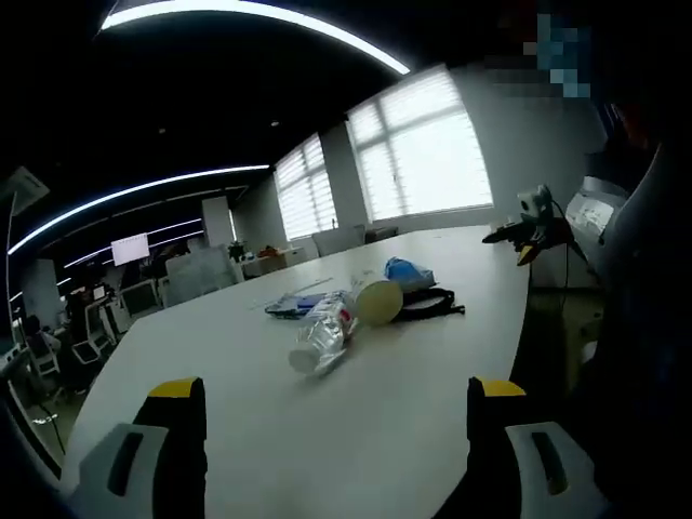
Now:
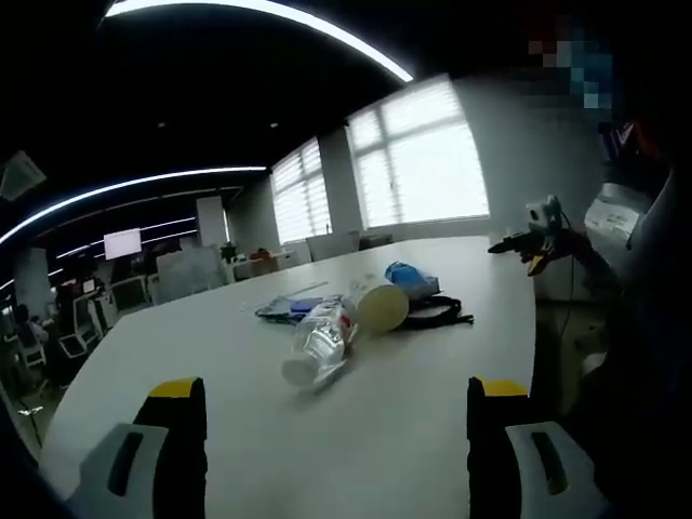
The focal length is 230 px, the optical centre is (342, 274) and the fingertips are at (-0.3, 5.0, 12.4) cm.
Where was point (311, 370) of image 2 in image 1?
[314, 359]
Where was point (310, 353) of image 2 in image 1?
[313, 343]
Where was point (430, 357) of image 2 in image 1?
[425, 346]
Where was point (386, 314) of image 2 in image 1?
[382, 307]
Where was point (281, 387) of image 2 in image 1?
[286, 377]
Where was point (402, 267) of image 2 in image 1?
[399, 262]
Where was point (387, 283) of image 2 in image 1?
[383, 279]
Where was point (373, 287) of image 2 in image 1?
[370, 282]
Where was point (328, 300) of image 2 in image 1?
[330, 295]
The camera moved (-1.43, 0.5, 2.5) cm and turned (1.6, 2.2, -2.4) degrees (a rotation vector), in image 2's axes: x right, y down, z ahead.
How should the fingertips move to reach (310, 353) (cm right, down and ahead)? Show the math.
In image 1: (313, 343)
Lens distortion: too large to triangulate
Estimated depth: about 20.4 cm
Right of the camera: about -2.9 cm
Down from the camera: about 7.3 cm
From the fingertips = (right, down, depth) - fingertips = (-2.9, 7.3, 20.4) - (-0.3, 5.0, 12.4) = (-2.6, 2.3, 8.0) cm
Between the fingers? no
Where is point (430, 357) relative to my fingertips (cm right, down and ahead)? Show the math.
In image 1: (425, 346)
Lens distortion: too large to triangulate
Estimated depth: about 22.8 cm
Right of the camera: about 9.8 cm
Down from the camera: about 9.1 cm
From the fingertips = (right, down, depth) - fingertips = (9.8, 9.1, 22.8) - (-0.3, 5.0, 12.4) = (10.1, 4.1, 10.4) cm
Between the fingers? no
